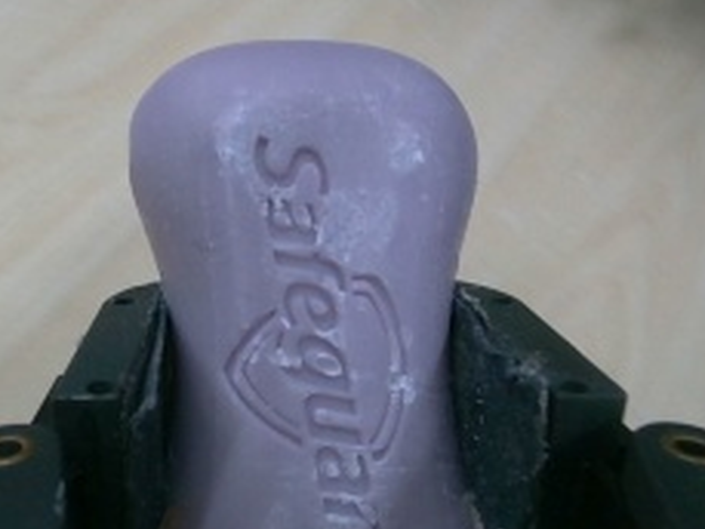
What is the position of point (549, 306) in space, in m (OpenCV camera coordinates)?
(0.057, 0.012, 0.208)

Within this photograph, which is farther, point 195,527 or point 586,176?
point 586,176

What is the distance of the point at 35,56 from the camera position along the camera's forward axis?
240 millimetres

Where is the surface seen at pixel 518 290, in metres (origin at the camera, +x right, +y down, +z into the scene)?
(0.049, 0.008, 0.209)

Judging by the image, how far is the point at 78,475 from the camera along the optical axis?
0.220 feet

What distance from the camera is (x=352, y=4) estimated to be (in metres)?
0.279

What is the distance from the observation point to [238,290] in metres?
0.081

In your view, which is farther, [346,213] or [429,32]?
[429,32]

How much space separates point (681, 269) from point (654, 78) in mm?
89

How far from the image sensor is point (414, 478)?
82 mm

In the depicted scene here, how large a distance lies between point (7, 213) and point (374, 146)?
16.2 centimetres

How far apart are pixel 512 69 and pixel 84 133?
0.162 metres

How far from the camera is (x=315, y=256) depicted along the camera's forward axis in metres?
0.082

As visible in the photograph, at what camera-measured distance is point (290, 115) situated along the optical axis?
0.263 ft

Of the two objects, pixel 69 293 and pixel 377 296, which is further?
pixel 69 293

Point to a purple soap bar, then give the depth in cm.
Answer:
(303, 333), 8.2 cm

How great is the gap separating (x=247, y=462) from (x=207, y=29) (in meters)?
0.220

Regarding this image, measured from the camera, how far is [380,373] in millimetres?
83
